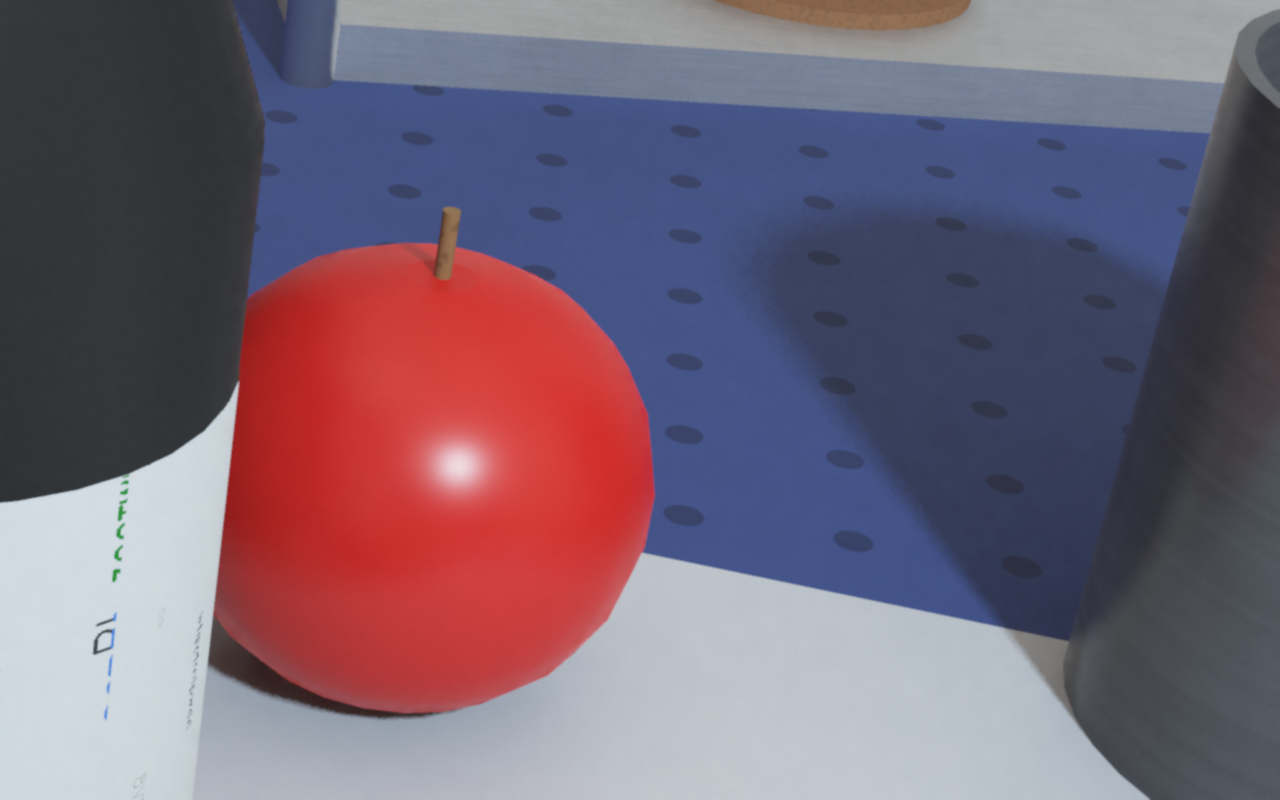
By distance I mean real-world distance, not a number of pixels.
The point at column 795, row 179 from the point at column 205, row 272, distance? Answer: 39.9 centimetres.
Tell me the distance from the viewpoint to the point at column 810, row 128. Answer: 65.1 centimetres.
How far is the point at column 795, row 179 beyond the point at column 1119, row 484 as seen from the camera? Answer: 18.9 centimetres.
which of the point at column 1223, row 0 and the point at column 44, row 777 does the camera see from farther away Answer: The point at column 1223, row 0.
